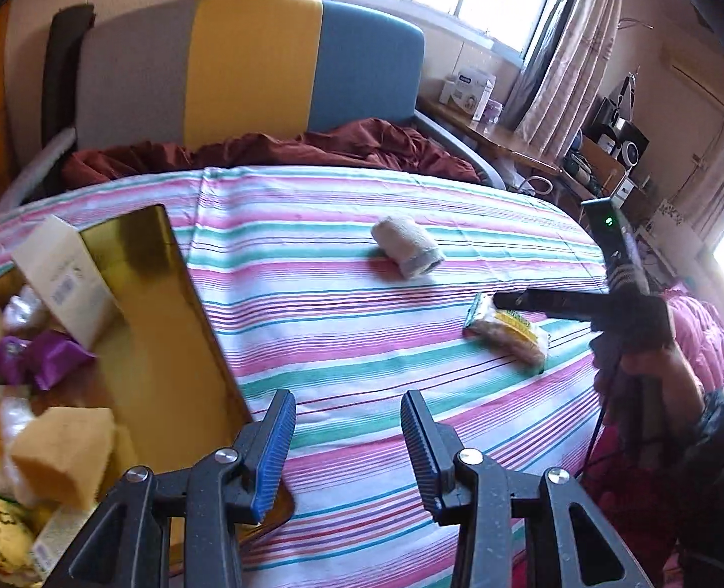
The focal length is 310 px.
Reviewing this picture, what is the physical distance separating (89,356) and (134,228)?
12.6 cm

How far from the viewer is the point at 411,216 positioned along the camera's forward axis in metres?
0.420

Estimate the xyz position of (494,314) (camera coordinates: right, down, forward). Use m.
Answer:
(0.135, 0.019, 0.293)

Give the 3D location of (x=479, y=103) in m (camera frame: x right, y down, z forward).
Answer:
(0.503, -0.818, 1.061)

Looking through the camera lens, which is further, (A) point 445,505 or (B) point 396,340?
(B) point 396,340

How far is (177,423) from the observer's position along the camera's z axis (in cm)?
17.0

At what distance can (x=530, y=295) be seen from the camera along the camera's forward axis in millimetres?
222

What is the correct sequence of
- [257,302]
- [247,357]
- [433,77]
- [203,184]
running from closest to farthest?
[247,357] → [257,302] → [203,184] → [433,77]

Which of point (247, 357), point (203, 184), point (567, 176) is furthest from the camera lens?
point (567, 176)

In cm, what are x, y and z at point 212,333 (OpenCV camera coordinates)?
(-9.1, 2.3, 17.0)

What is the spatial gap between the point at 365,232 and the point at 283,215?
0.323 feet

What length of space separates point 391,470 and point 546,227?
610 mm

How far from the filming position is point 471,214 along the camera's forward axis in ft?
1.589

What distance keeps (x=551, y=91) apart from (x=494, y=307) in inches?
63.94

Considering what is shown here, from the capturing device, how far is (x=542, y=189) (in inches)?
43.00

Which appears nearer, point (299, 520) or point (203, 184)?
point (299, 520)

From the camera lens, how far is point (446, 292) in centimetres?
32.9

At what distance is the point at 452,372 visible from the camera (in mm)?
256

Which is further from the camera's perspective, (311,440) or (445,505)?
(311,440)

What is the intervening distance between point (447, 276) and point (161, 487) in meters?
0.340

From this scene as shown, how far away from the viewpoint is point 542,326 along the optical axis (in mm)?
343

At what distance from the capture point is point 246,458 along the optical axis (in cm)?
7.2

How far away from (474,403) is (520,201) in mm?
559
